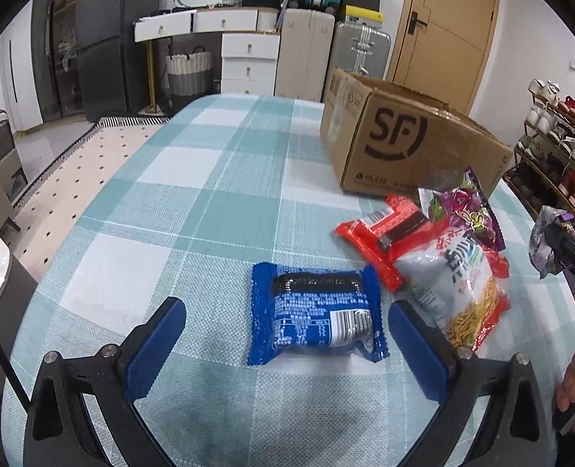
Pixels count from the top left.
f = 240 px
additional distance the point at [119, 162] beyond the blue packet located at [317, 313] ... 115.4 cm
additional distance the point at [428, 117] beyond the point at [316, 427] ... 8.3 cm
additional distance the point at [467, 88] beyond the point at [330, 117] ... 170.8 cm
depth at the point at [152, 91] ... 183.2 cm
